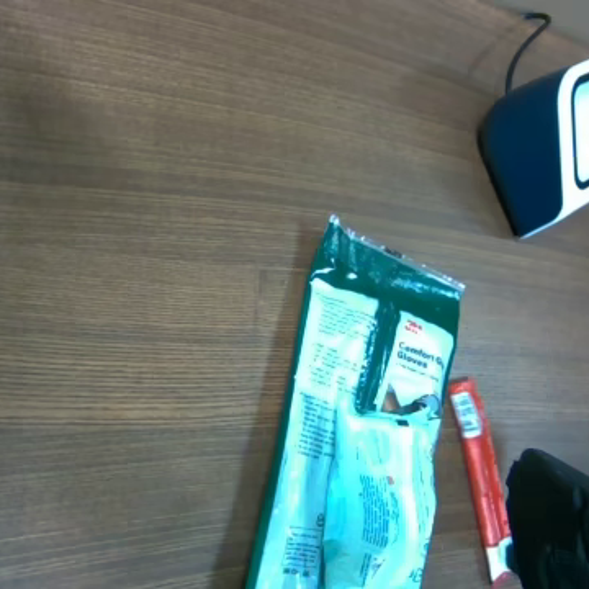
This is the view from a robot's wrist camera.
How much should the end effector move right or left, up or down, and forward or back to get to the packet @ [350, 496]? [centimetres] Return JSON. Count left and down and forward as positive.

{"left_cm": -6.9, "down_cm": 17.4, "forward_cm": 16.1}

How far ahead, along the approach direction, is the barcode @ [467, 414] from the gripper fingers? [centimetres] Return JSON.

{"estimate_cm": 25.2}

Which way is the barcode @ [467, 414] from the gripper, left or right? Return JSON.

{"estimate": "right"}

